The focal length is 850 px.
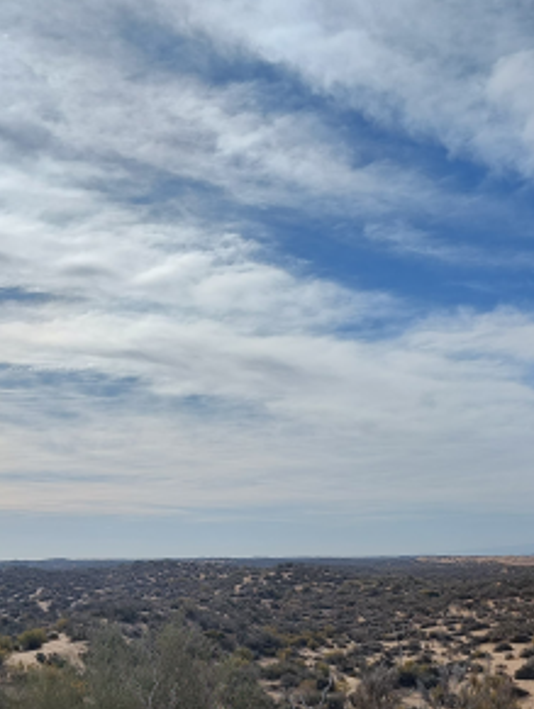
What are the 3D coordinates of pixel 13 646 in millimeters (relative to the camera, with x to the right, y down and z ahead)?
(-9062, 10639, 30396)

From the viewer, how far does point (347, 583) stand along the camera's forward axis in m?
59.6

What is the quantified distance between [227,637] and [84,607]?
14052mm

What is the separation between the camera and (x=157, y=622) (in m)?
35.3

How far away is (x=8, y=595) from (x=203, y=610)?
20968 millimetres

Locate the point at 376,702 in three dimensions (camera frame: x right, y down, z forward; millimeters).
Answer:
(1924, 6278, 14344)

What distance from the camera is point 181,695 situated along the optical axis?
48.5 ft

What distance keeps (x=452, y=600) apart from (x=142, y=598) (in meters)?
17.9

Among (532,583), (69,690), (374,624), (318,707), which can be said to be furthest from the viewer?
(532,583)

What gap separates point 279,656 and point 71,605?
21.7 meters

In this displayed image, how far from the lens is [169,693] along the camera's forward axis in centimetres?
1460

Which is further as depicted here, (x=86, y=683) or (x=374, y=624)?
(x=374, y=624)

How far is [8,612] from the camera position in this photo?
4412 centimetres

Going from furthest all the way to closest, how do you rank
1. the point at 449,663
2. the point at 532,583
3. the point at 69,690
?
1. the point at 532,583
2. the point at 449,663
3. the point at 69,690

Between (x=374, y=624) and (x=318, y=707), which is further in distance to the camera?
(x=374, y=624)

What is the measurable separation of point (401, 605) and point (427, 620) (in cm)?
606

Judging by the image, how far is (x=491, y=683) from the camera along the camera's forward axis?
47.3ft

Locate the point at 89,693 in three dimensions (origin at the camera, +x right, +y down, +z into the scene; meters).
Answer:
(-3.18, 6.09, 14.83)

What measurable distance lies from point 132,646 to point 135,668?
3.91 m

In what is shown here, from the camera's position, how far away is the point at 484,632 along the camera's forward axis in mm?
34313

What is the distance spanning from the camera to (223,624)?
115 feet

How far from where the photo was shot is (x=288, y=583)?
59.7 m
